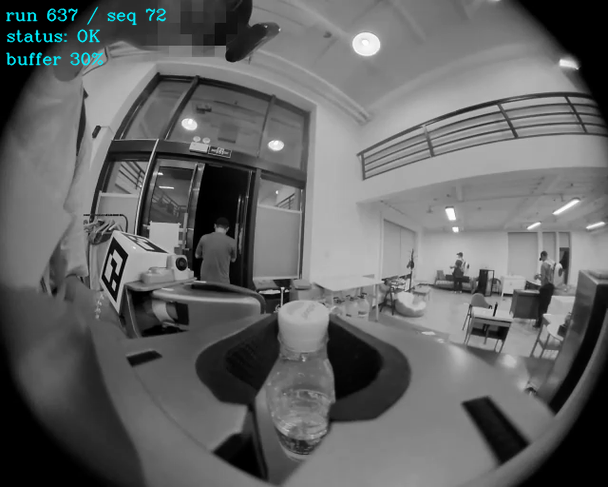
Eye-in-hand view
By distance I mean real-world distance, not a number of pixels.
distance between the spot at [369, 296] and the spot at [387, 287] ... 1.5 m
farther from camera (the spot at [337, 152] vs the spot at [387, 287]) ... the spot at [387, 287]
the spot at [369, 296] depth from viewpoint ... 2.5 m
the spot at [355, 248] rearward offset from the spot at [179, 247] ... 1.4 m
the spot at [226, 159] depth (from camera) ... 1.8 m
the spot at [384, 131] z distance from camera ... 2.5 m
